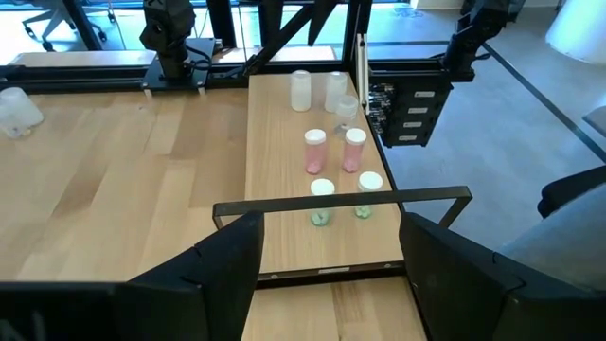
Along the tool axis, the white-capped round bottle at (323, 186) sits beyond the tool tip by 21.8 centimetres.
